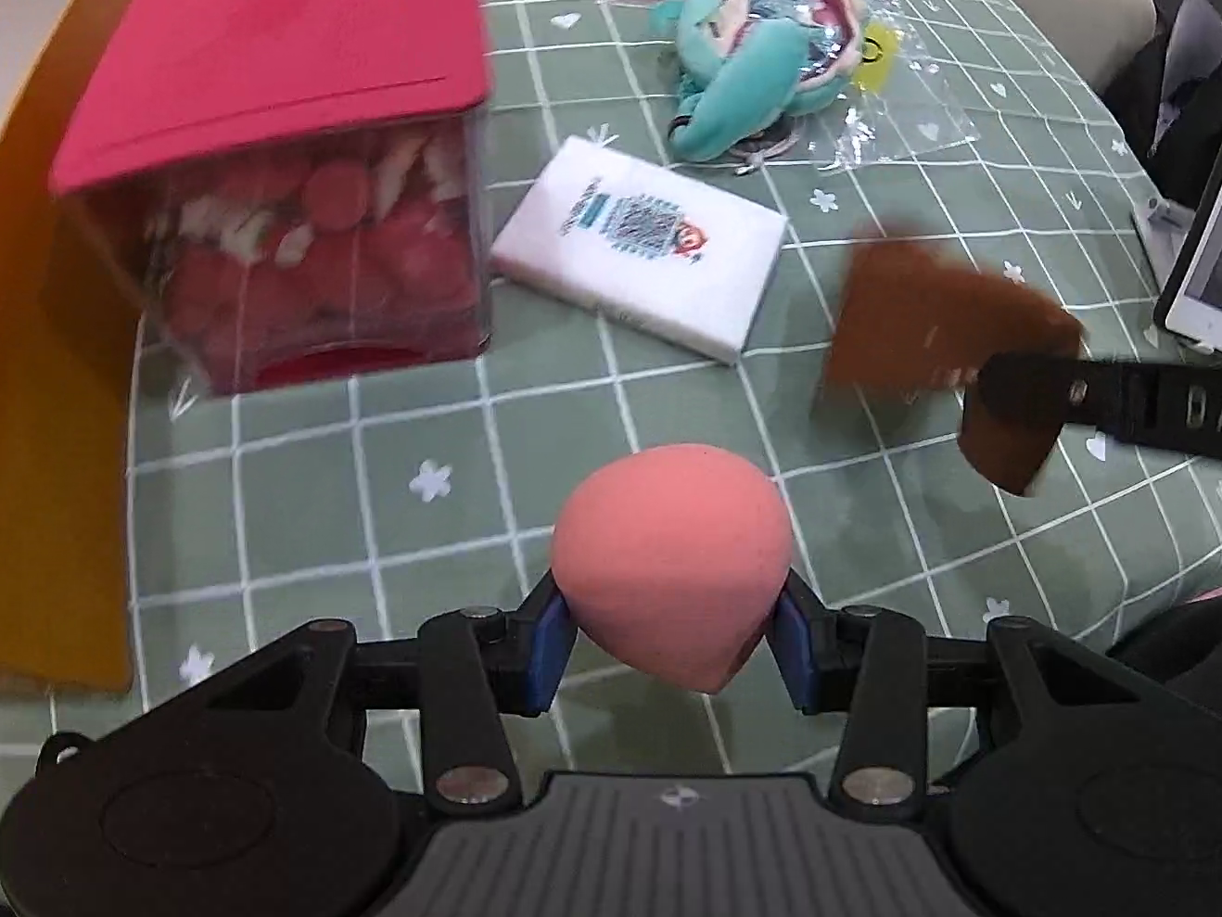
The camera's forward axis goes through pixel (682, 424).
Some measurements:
Compute the position of the pink sponge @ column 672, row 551 relative to the camera in centimeters. Axis convention: x right, y down, z forward.
Answer: (-0.1, 2.3, 11.7)
Where is the teal plush doll located with respect to the camera? Answer as x, y, z in centimeters, with axes x right, y down, z forward.
Answer: (3.9, -16.1, 25.8)
